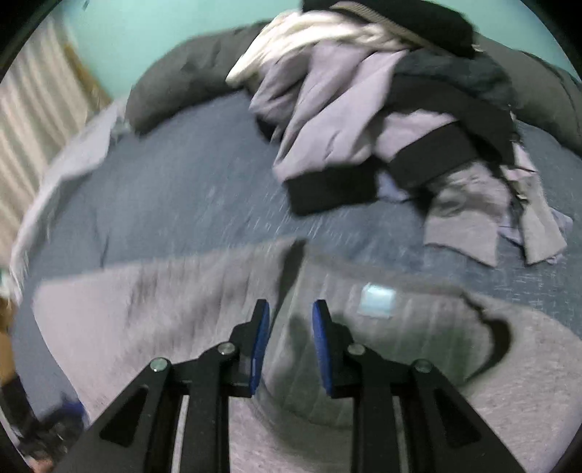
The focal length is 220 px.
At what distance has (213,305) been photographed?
0.161 m

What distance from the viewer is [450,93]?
11.4 centimetres

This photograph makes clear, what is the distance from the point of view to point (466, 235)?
145mm

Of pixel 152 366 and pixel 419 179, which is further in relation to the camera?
pixel 419 179

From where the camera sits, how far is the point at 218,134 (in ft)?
1.156

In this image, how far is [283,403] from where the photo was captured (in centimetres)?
12.1

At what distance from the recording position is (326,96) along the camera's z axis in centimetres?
17.6

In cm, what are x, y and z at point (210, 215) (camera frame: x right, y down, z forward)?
(-9.1, -3.8, 23.8)

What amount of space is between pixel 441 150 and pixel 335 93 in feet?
0.362

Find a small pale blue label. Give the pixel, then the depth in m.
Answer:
[376,301], 0.145 m

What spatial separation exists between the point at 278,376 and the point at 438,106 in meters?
0.237

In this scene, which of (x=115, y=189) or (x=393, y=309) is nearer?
(x=393, y=309)

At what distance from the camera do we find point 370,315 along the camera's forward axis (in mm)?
141

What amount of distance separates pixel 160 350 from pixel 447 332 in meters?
0.223

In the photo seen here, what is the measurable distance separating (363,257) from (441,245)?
69 millimetres

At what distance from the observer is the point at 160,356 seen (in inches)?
6.01

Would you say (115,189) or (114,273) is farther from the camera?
(115,189)

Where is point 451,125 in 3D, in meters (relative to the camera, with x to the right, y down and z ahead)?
(0.127, -0.099, 0.124)
